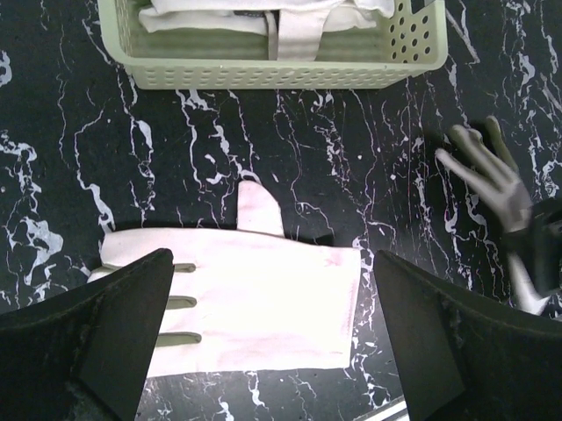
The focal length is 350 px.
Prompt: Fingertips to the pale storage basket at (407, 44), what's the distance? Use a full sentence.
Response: The gap between the jaw tips and the pale storage basket is about 31.5 cm.

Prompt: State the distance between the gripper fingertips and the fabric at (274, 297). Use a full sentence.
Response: From the fingertips, the distance to the fabric at (274, 297) comes to 21.1 cm.

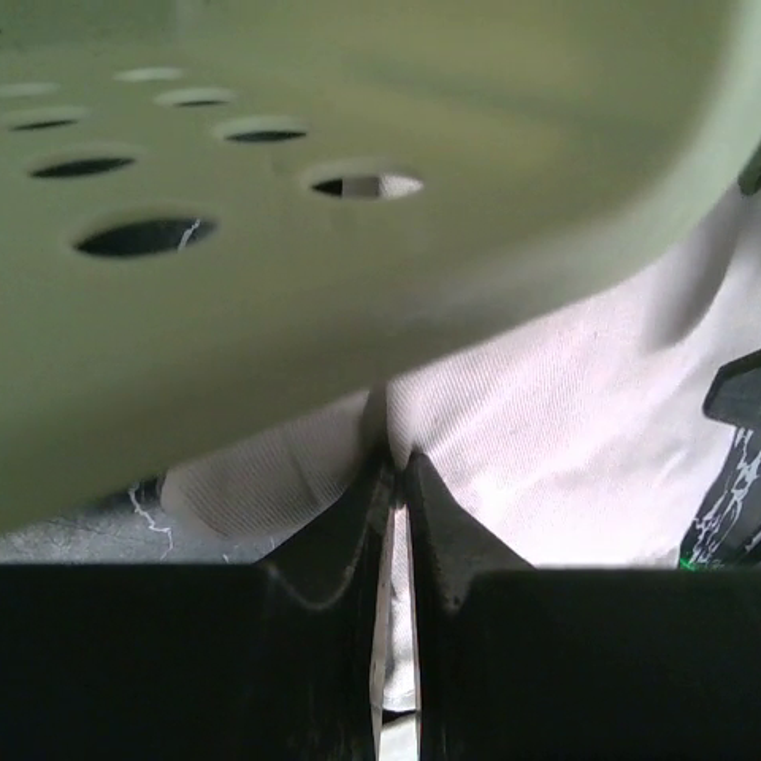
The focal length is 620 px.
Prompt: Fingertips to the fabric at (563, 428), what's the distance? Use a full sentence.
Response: The gap between the jaw tips and the fabric at (563, 428) is about 4.8 cm.

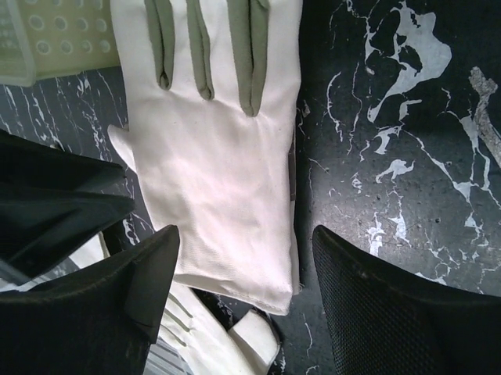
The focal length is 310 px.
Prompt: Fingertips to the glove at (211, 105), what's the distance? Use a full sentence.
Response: The gap between the jaw tips and the glove at (211, 105) is about 9.8 cm.

